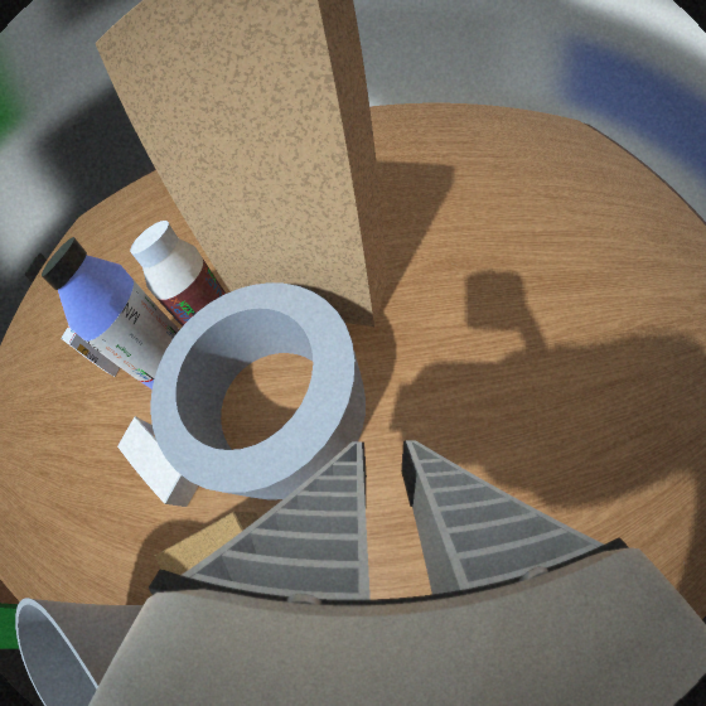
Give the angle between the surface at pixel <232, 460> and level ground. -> 0 degrees
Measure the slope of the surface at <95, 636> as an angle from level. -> 85 degrees
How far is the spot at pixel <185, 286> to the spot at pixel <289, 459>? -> 12.8 cm
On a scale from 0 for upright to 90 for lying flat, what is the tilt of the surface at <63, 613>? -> 4 degrees
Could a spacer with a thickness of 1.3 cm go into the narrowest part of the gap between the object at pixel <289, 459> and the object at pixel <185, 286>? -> yes
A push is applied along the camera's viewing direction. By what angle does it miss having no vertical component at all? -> 59 degrees
